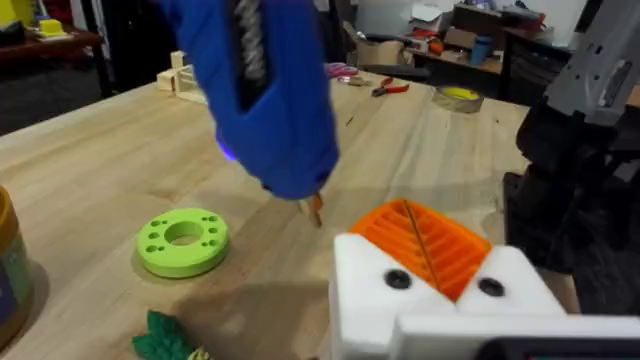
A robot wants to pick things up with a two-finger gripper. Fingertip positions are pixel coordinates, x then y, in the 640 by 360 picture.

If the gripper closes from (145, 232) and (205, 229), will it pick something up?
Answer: No

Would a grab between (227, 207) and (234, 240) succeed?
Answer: No

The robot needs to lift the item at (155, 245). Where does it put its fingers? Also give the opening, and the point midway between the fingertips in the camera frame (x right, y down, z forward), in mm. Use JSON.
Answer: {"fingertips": [[131, 245], [184, 244]], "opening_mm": 51, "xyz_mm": [-163, 63, 374]}

